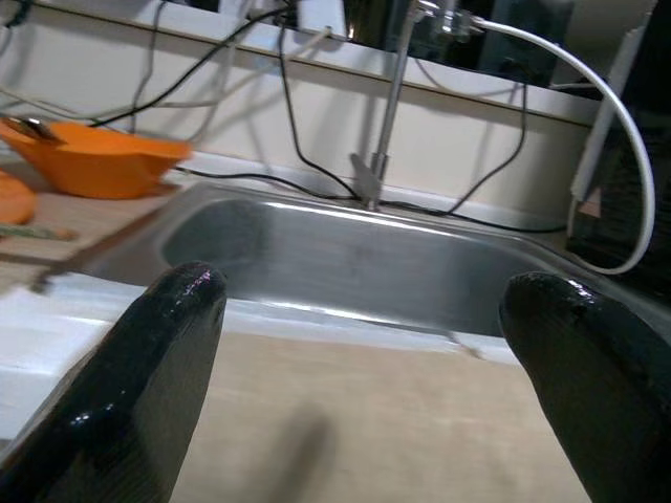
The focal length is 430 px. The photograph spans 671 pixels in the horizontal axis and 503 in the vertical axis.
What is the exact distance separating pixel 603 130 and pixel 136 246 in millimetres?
612

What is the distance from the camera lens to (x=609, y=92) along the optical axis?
40.9cm

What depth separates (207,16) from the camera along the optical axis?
58.9cm

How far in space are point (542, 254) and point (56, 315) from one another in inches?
22.89

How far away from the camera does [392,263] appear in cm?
63.8

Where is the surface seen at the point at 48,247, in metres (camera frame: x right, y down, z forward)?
(-0.193, 0.001, 0.280)

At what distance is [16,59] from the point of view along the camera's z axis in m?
0.614

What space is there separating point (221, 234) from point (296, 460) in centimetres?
42.5

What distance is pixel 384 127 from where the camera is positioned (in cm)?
62.5

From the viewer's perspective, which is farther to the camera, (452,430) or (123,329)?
(452,430)

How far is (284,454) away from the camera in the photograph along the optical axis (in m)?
0.164

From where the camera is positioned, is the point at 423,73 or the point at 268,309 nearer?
the point at 268,309

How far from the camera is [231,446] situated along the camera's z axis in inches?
6.36

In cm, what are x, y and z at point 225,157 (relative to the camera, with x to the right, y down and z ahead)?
(-17.7, -14.2, 67.5)

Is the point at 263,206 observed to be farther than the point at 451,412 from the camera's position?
Yes

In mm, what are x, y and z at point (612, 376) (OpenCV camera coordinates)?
(44, 21, 67)

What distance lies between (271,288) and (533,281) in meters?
0.554

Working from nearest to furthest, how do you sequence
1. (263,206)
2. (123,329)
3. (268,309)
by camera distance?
1. (123,329)
2. (268,309)
3. (263,206)

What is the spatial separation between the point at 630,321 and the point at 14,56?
80.6 cm

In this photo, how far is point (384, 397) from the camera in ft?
0.612

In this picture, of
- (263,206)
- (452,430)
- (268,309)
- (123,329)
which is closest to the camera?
(123,329)

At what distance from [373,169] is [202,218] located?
27.2 centimetres

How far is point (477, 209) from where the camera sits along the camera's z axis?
0.724 metres
